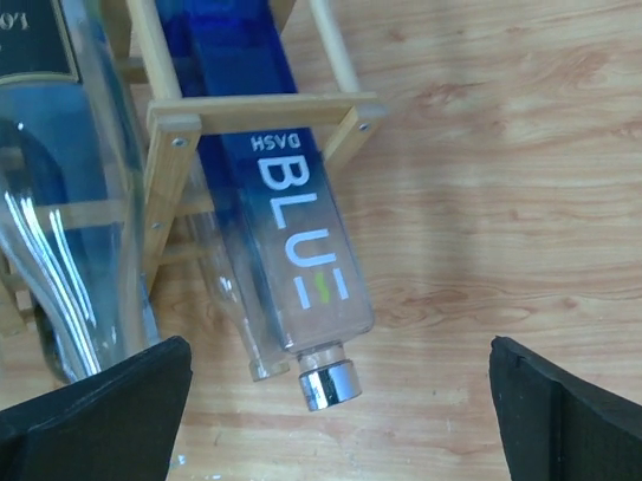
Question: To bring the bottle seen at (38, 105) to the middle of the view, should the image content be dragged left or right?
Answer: right

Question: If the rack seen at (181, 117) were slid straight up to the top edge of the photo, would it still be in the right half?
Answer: no

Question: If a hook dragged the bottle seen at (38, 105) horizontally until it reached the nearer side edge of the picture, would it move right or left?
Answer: left

